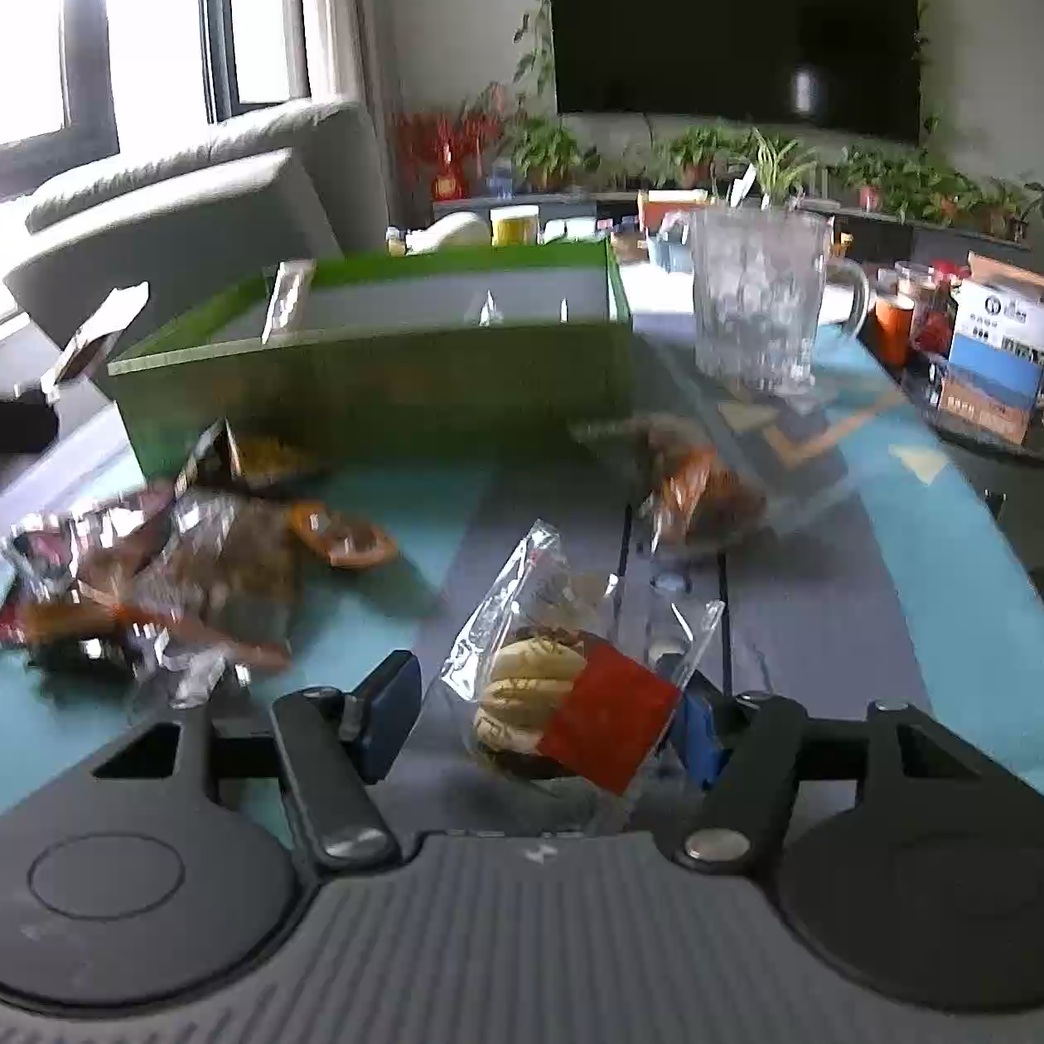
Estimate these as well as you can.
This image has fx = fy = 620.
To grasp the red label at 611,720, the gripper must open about 19 millimetres.
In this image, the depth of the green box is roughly 266 millimetres.
